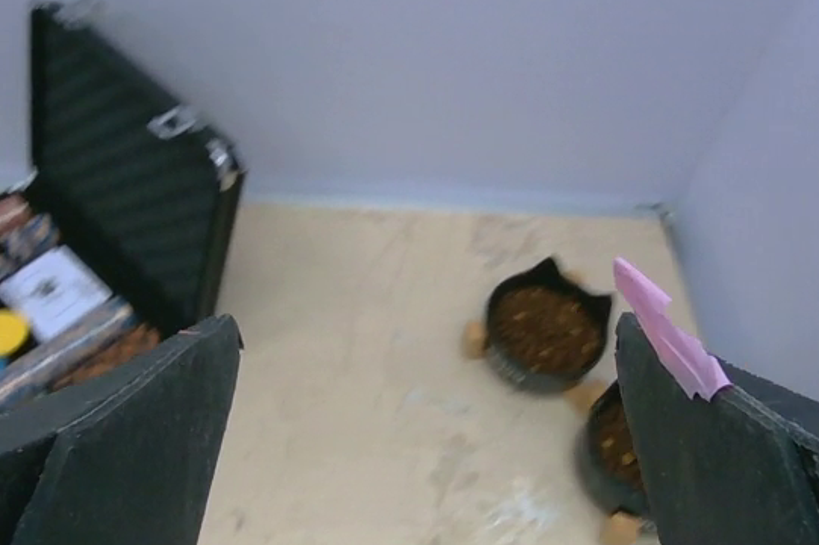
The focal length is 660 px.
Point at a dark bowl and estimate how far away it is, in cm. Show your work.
Location: (544, 277)
Edges: (509, 383), (572, 284)
Apparent size = sqrt((572 - 509)**2 + (383 - 284)**2) = 117 px
Real size ~ 12.4 cm
Depth = focal length * real size / apparent size = 660 * 12.4 / 117 = 69.9 cm
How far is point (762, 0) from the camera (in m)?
0.637
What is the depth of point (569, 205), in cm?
83.4
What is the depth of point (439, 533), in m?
0.573
